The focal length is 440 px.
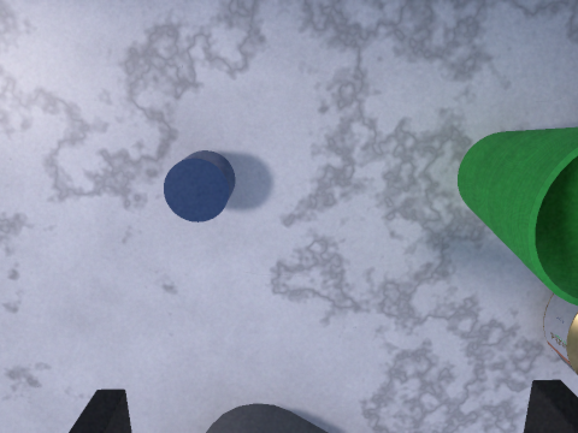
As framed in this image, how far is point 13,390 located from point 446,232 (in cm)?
33.2

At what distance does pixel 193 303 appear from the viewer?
306mm

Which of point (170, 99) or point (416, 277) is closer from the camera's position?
point (170, 99)

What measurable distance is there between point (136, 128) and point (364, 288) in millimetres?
184

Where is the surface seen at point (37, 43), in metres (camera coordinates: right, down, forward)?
(-0.148, -0.102, 0.258)

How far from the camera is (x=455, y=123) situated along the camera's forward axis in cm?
27.5

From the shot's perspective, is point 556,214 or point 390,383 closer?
point 556,214

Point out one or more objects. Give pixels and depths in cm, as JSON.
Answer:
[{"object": "cylinder", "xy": [199, 185], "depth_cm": 24.8}]

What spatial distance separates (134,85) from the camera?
0.266 metres

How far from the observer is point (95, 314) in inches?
12.08

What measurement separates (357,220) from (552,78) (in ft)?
0.480

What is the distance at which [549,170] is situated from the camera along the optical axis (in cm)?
17.7

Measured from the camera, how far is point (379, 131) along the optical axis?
0.275 m

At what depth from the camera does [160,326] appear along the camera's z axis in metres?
0.310

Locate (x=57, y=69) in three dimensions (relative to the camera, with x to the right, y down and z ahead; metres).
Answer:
(-0.139, -0.089, 0.262)

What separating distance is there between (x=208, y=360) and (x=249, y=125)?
171 millimetres

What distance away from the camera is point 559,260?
22.8 centimetres
